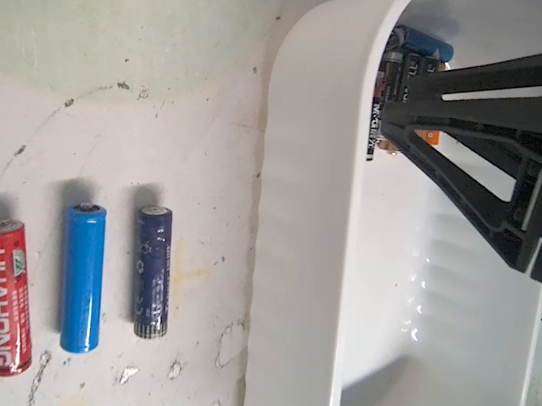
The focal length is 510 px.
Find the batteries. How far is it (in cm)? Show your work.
Pixel: (6, 297)
Endpoints: (2, 220), (13, 376)
Span in pixels = sqrt((13 - 2)^2 + (376 - 220)^2) = 156 px
True span ≈ 5.0 cm
Depth = focal length * true span / span in pixels = 510 * 5.0 / 156 = 16.3 cm
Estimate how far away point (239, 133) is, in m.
0.223
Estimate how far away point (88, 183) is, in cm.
18.9
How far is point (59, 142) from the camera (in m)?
0.181
